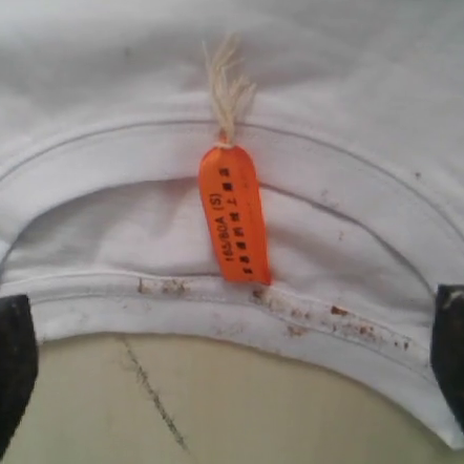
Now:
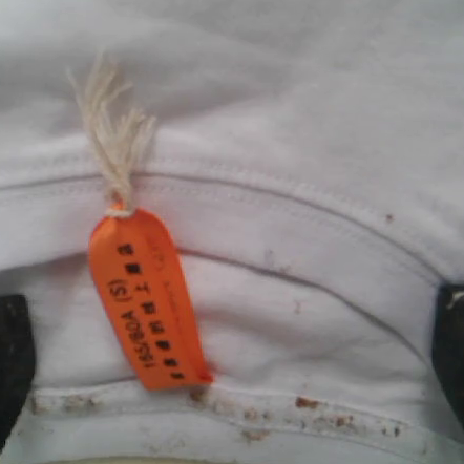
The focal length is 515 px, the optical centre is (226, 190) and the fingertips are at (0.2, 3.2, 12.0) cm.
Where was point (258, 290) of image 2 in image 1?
[313, 220]
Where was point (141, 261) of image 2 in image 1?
[233, 182]
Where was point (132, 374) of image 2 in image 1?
[213, 270]
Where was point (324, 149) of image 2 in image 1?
[373, 119]
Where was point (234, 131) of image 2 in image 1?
[310, 100]
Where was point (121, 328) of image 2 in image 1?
[213, 228]
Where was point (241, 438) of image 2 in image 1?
[286, 332]
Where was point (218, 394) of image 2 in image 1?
[275, 294]
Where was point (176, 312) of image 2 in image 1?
[253, 225]
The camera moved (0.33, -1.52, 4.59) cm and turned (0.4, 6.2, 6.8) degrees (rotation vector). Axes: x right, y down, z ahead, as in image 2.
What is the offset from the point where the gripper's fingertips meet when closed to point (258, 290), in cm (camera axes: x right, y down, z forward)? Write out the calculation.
Same point in image 1: (313, 220)
Lens distortion: small
Without the rotation = (313, 220) rotated by (-0.4, -6.2, -6.8) degrees = (260, 216)
Parallax in y = 216 - 290 = -74 px
Pixels from centre = 216 - 190 = 26 px
Depth = (focal length * move down - pixels from centre * move ahead) / parallax = (515 * (-1.52) - 26 * 4.59) / (-74) = (-782.8 - 119.34) / (-74) = -902.14 / (-74) = 12.2 cm
Right of the camera = (x - centre x) * depth / focal length = (258 - 226) * 12.2 / 515 = 0.8 cm
Down from the camera = (y - centre y) * depth / focal length = (290 - 190) * 12.2 / 515 = 2.4 cm
From the fingertips = (right, down, depth) - fingertips = (0.8, 2.4, 12.2) - (0.2, 3.2, 12.0) = (0.6, -0.8, 0.2) cm
Between the fingers? maybe
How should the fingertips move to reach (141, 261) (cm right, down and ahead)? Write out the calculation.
Same point in image 1: (233, 182)
Lens distortion: small
Without the rotation = (233, 182) rotated by (-0.4, -6.2, -6.8) degrees = (176, 188)
Parallax in y = 188 - 261 = -73 px
Pixels from centre = 188 - 190 = -2 px
Depth = (focal length * move down - pixels from centre * move ahead) / parallax = (515 * (-1.52) - (-2) * 4.59) / (-73) = (-782.8 - (-9.18)) / (-73) = -773.62 / (-73) = 10.6 cm
Right of the camera = (x - centre x) * depth / focal length = (141 - 226) * 10.6 / 515 = -1.7 cm
Down from the camera = (y - centre y) * depth / focal length = (261 - 190) * 10.6 / 515 = 1.5 cm
From the fingertips = (right, down, depth) - fingertips = (-1.7, 1.5, 10.6) - (0.2, 3.2, 12.0) = (-1.9, -1.7, -1.4) cm
Between the fingers? no
